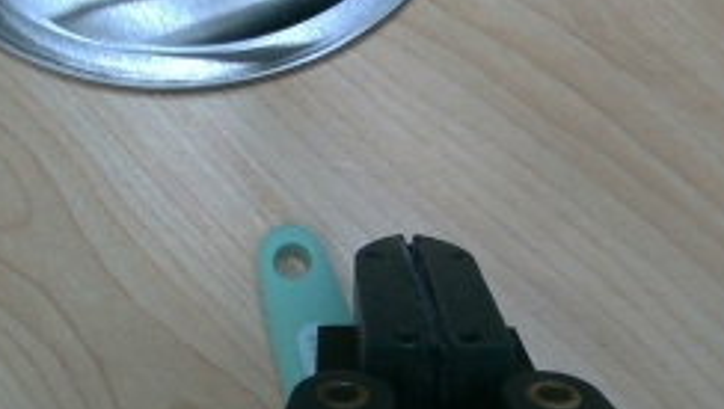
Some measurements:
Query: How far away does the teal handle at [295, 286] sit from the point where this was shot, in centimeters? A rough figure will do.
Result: The camera is 14 centimeters from the teal handle at [295, 286].
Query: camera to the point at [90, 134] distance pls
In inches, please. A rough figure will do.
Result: I'd estimate 6 inches.
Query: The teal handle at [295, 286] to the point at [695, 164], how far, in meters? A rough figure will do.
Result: My estimate is 0.10 meters.
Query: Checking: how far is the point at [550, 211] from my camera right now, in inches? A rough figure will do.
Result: Close to 6 inches.
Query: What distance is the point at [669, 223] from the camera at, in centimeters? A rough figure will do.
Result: It's about 15 centimeters away.
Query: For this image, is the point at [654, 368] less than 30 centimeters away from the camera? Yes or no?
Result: yes
